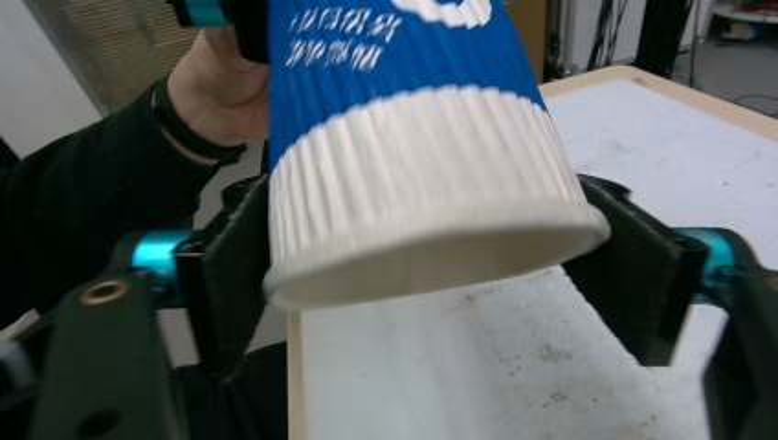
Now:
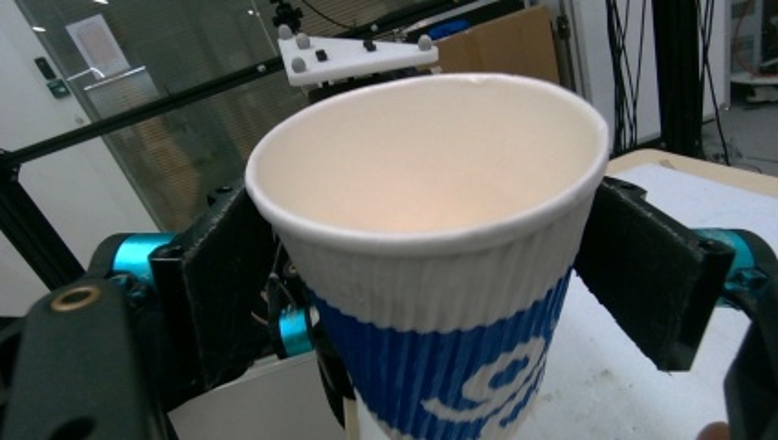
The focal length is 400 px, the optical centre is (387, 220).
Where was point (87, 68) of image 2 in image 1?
out of view
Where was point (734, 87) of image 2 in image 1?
[715, 19]
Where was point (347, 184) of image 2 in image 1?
out of view
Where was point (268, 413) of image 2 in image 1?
hidden
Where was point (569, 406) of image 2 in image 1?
[508, 300]
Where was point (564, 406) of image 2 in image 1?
[503, 299]
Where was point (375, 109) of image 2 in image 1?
out of view
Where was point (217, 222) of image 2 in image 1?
on the gripper
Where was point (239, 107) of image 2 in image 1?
out of view
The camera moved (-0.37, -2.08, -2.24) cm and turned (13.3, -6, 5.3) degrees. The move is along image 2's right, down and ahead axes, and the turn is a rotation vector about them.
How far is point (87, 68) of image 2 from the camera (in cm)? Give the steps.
Same point in image 1: out of view, so can't triangulate
Depth by eye ≈ 188.7 cm
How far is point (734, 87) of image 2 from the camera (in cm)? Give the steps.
Same point in image 1: (715, 19)
Lens distortion: small
Without the rotation = (715, 19) rotated by (-13.3, 6, -5.3) degrees = (738, 82)
Shift in y = 82 - 87 = -5 px, too small to triangulate
Depth by eye ≈ 245.9 cm
